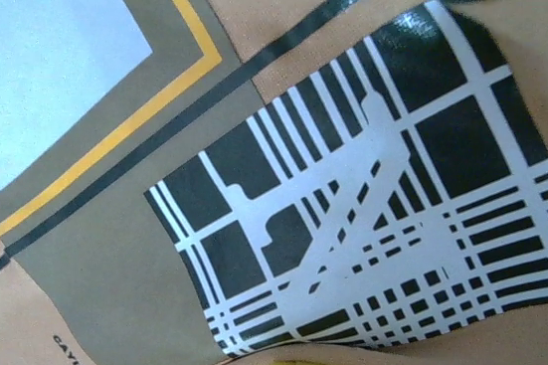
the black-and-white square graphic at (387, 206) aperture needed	7.7 centimeters
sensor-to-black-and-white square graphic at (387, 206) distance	7.6 centimeters
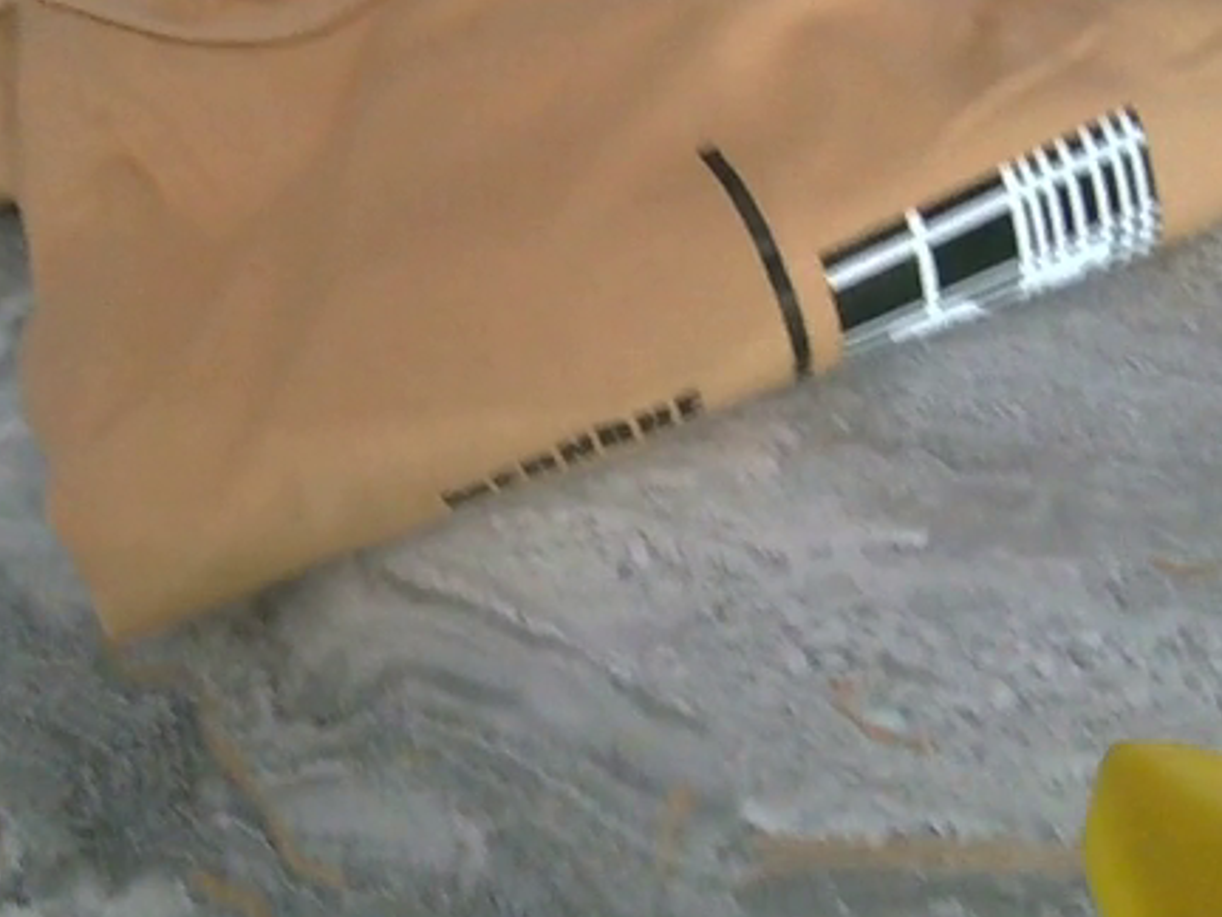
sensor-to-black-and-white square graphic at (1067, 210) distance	17.3 centimeters
